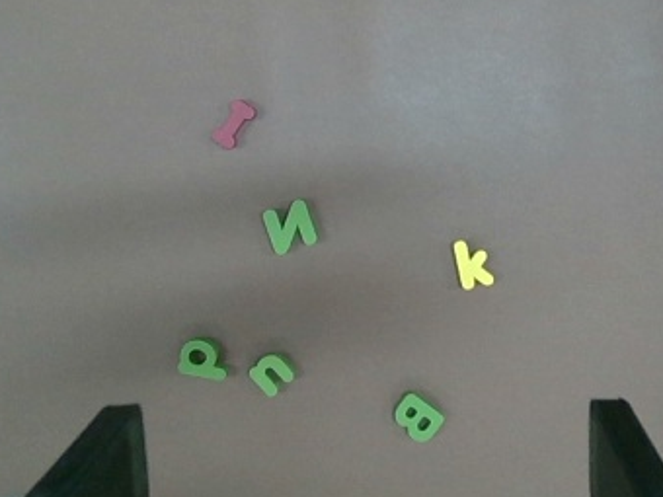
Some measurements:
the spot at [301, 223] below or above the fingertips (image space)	above
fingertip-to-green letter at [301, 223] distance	0.35 m
